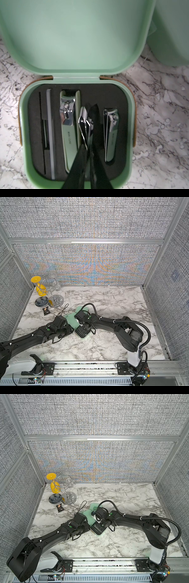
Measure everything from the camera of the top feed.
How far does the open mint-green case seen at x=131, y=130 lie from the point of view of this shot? 10.2 cm.
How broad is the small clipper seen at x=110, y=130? 1.2 cm.
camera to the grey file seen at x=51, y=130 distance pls 10.7 cm.
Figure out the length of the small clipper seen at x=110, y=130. 5.3 cm.
